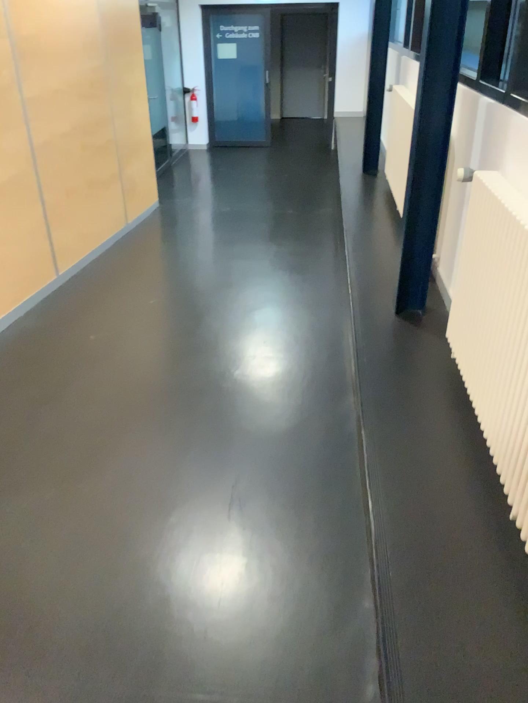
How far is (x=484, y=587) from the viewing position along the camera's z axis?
1.62 meters

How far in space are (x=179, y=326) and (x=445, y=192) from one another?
66.1 inches

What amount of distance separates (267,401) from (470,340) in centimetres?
95

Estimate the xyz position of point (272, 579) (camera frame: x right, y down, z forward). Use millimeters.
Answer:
(28, 699, 1741)

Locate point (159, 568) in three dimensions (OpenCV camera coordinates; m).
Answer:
(-0.31, 0.68, 1.78)

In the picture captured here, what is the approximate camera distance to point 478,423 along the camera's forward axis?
2.23 metres

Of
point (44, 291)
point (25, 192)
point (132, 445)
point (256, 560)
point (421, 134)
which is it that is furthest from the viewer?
point (44, 291)

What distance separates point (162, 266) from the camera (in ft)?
15.2

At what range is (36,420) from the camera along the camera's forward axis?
8.48ft

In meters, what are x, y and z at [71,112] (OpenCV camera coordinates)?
(-1.38, -1.68, 4.25)

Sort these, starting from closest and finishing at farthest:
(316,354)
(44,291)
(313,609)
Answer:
(313,609)
(316,354)
(44,291)

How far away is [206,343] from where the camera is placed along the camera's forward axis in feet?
10.9

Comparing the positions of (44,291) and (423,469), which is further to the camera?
(44,291)

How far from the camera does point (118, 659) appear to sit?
1.51 meters

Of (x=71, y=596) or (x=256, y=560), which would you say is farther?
(x=256, y=560)

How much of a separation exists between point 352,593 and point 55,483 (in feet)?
3.79

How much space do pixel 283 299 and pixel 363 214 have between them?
1.41 m

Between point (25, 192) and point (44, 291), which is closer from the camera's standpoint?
point (25, 192)

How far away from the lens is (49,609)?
165cm

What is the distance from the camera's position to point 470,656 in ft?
4.78

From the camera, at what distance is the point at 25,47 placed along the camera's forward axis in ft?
11.6

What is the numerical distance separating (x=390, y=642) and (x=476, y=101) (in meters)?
2.23

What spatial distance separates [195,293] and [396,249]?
4.59ft
